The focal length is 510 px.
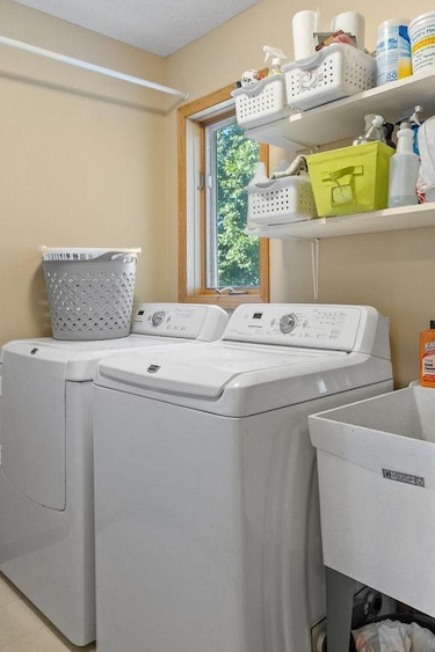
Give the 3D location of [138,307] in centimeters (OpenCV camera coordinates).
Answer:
(-40, -10, 270)

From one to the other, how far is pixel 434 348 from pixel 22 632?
171 cm

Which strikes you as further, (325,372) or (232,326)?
(232,326)

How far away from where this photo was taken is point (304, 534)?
135cm

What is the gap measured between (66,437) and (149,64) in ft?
6.82

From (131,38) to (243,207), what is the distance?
1.07 m

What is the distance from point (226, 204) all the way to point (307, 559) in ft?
5.97

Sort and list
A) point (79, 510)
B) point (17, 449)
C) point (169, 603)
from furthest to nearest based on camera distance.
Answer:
point (17, 449) → point (79, 510) → point (169, 603)

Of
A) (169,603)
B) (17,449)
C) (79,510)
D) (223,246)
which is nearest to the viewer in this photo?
(169,603)

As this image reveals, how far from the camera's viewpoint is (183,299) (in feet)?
8.94

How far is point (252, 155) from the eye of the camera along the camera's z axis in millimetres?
2490

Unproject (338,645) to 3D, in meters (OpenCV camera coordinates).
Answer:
(0.30, 0.78, 1.30)

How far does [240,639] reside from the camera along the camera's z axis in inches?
47.2

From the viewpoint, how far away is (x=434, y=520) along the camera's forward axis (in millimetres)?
1065

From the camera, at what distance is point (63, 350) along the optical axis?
1.91m

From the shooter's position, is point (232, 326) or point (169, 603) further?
point (232, 326)

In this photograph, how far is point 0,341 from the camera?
7.63 ft

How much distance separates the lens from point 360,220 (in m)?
1.58

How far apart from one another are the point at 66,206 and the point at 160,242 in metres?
0.56

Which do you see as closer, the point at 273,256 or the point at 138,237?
the point at 273,256

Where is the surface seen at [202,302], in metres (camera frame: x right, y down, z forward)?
(-0.07, -0.13, 2.67)

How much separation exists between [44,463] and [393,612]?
124 centimetres

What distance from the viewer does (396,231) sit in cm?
177
